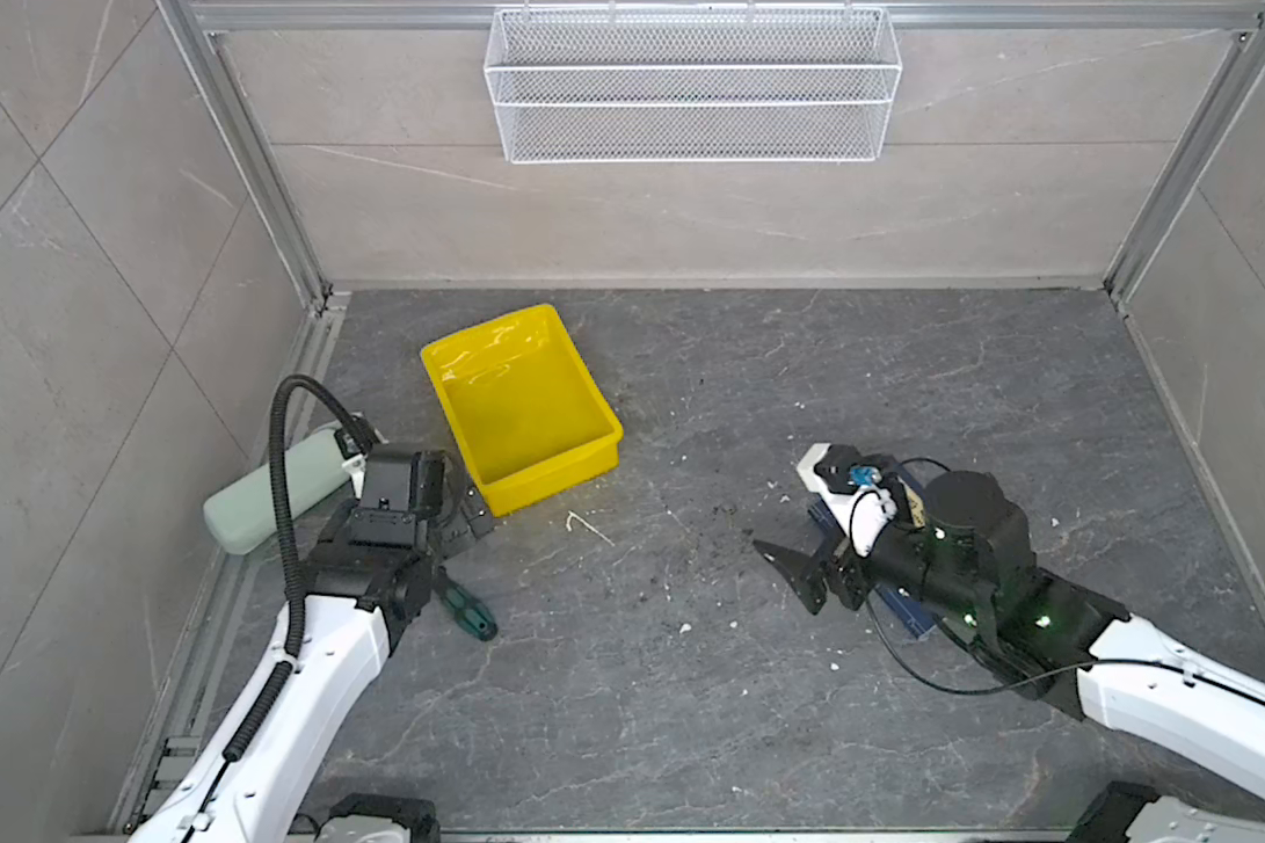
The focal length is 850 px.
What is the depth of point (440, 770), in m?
0.82
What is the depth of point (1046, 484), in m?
1.03
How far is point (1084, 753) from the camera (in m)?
0.83
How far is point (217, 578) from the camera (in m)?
1.00
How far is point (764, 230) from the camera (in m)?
1.20
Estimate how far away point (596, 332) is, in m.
1.18
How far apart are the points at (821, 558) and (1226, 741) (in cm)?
28.7
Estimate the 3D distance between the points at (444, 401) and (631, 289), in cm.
34.3
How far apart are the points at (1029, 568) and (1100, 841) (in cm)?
23.1
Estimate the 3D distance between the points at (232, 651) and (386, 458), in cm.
42.7
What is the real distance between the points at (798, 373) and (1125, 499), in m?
0.42
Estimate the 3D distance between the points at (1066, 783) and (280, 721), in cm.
71.4
